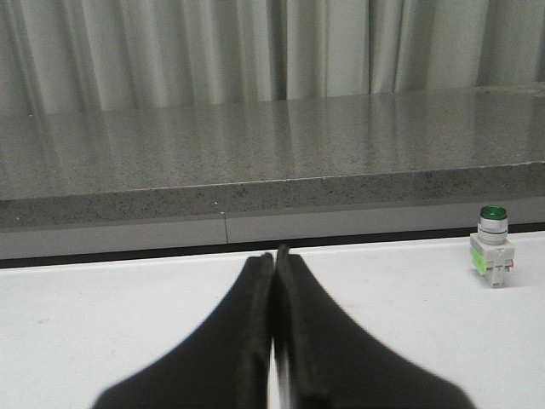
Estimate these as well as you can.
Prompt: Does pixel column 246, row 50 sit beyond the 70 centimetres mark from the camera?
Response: Yes.

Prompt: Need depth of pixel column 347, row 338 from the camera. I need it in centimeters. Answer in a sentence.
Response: It's roughly 7.6 centimetres from the lens.

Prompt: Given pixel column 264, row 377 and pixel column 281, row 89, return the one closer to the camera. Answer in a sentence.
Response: Pixel column 264, row 377 is closer to the camera.

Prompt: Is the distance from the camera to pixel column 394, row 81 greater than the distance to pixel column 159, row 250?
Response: Yes.

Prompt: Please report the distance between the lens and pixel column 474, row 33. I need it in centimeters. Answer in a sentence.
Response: I'd estimate 109.3 centimetres.

